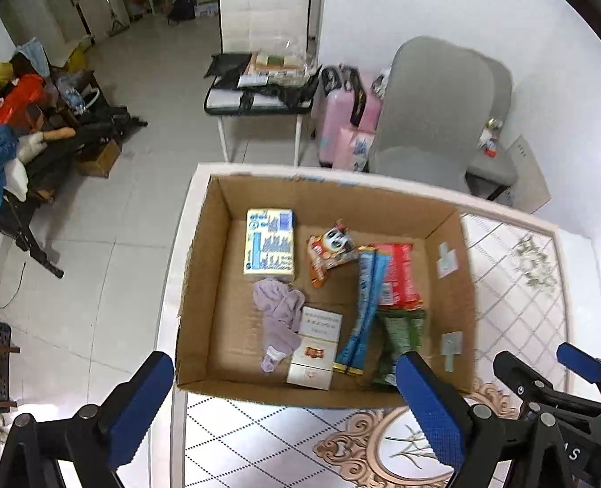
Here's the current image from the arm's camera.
<question>how much deeper in the frame is the spot at column 296, row 102 than the spot at column 252, row 221
Reply in plain English.</question>
<answer>The spot at column 296, row 102 is farther by 60.2 cm.</answer>
<question>Which is at less depth: the spot at column 399, row 144 or the spot at column 228, row 441? Reply in plain English.</question>
<answer>The spot at column 228, row 441.</answer>
<question>So how far away from us is the spot at column 365, row 82 in this picture? Reply in plain English.</question>
<answer>Looks like 99.7 cm.</answer>
<question>So how far is the spot at column 147, row 107 from the spot at column 296, row 102? Reply in plain English.</question>
<answer>The distance is about 134.3 cm.</answer>
<question>Estimate how far from the lens the spot at column 147, row 107 is. Reply in plain English.</question>
<answer>Estimated at 159.6 cm.</answer>
<question>How long would a straight line from the spot at column 252, row 221 to the spot at column 365, row 82 be? Reply in plain English.</question>
<answer>I get 97.5 cm.</answer>
<question>Tell me the distance between the camera and the spot at column 362, row 463. Reply in plain English.</question>
<answer>29.3 cm.</answer>
